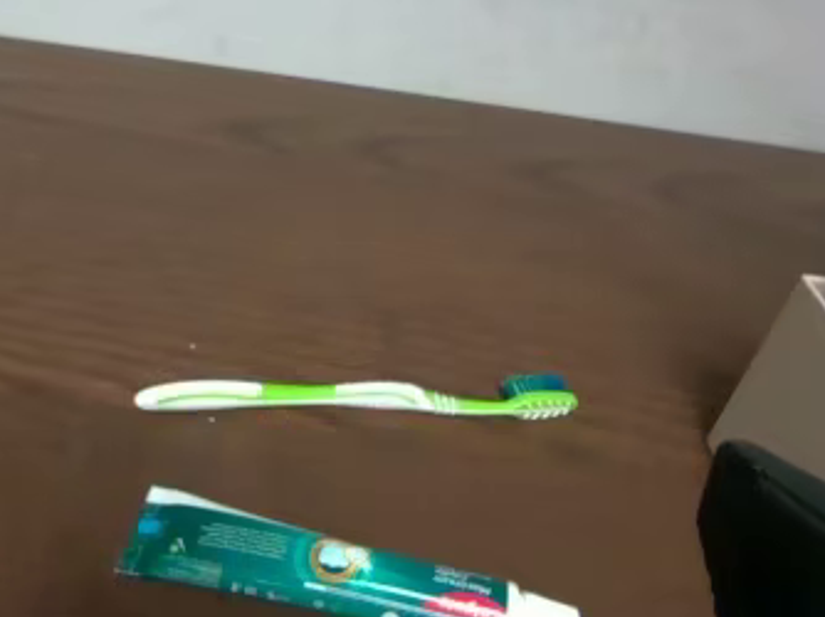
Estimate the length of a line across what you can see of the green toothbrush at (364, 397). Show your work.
Real size ~ 18.8 cm
Edge pixels: (137, 397), (574, 397)
Size in the image = 574 - 137 = 437 px
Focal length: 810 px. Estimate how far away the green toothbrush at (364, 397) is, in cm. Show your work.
Depth = focal length * real size / size in the image = 810 * 18.8 / 437 = 34.8 cm
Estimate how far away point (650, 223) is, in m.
0.500
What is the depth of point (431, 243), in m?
0.448
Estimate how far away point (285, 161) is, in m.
0.504
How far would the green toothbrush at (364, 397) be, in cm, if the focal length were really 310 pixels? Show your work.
Depth = focal length * real size / size in the image = 310 * 18.8 / 437 = 13.3 cm
